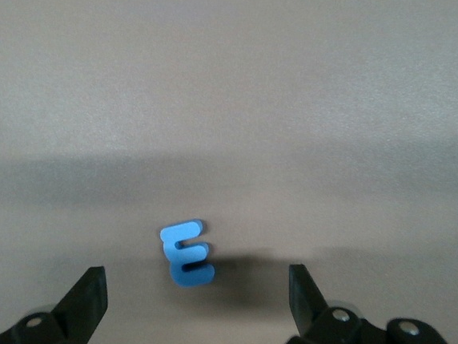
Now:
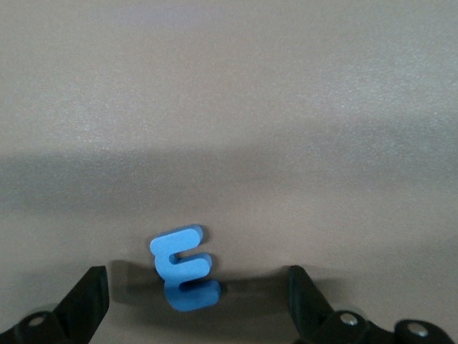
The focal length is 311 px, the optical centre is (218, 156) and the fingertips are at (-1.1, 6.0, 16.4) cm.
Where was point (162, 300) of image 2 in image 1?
[167, 278]
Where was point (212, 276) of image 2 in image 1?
[208, 260]
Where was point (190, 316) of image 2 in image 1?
[190, 292]
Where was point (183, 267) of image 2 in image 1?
[185, 252]
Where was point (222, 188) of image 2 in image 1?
[220, 190]
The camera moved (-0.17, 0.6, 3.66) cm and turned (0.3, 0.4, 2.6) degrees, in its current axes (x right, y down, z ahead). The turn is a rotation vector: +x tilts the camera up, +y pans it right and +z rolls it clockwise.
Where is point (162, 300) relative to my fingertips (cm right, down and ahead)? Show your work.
Same point in image 1: (167, 278)
Lens distortion: small
Corrected for the turn = (167, 278) rotated by (-0.3, -0.4, -2.6) degrees = (170, 282)
Parallax in y = 282 - 300 = -18 px
Pixels from centre = 282 - 156 = 126 px
Depth = (focal length * move down - pixels from centre * move ahead) / parallax = (311 * 0.6 - 126 * 3.66) / (-18) = (186.6 - 461.16) / (-18) = -274.56 / (-18) = 15.3 cm
Right of the camera = (x - centre x) * depth / focal length = (162 - 218) * 15.3 / 311 = -2.8 cm
Down from the camera = (y - centre y) * depth / focal length = (300 - 156) * 15.3 / 311 = 7.1 cm
From the fingertips = (right, down, depth) - fingertips = (-2.8, 7.1, 15.3) - (-1.1, 6.0, 16.4) = (-1.7, 1.1, -1.1) cm
Is that point where the fingertips would close? yes
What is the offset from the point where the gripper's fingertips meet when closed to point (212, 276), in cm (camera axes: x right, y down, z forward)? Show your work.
Same point in image 1: (208, 260)
Lens distortion: small
Corrected for the turn = (208, 260) rotated by (-0.3, -0.4, -2.6) degrees = (211, 262)
Parallax in y = 262 - 276 = -14 px
Pixels from centre = 262 - 156 = 106 px
Depth = (focal length * move down - pixels from centre * move ahead) / parallax = (311 * 0.6 - 106 * 3.66) / (-14) = (186.6 - 387.96) / (-14) = -201.36 / (-14) = 14.4 cm
Right of the camera = (x - centre x) * depth / focal length = (212 - 218) * 14.4 / 311 = -0.3 cm
Down from the camera = (y - centre y) * depth / focal length = (276 - 156) * 14.4 / 311 = 5.6 cm
From the fingertips = (right, down, depth) - fingertips = (-0.3, 5.6, 14.4) - (-1.1, 6.0, 16.4) = (0.8, -0.4, -2.0) cm
Is that point where the fingertips would close? yes
